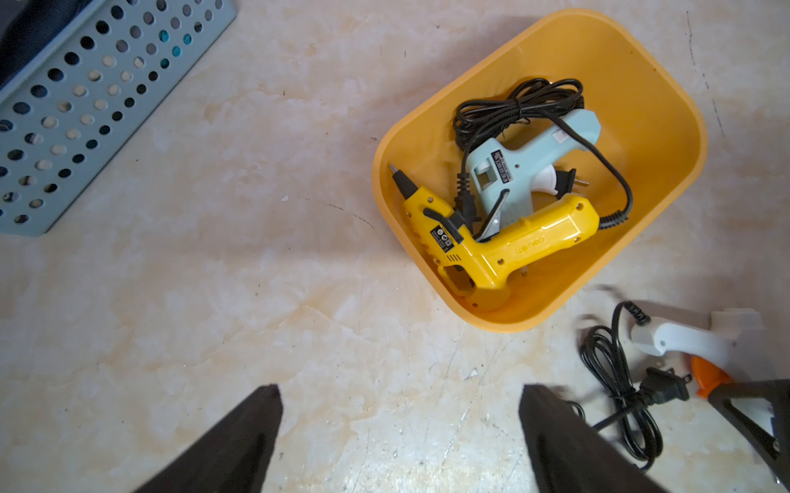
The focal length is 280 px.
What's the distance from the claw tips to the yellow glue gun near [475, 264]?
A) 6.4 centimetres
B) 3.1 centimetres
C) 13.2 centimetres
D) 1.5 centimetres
C) 13.2 centimetres
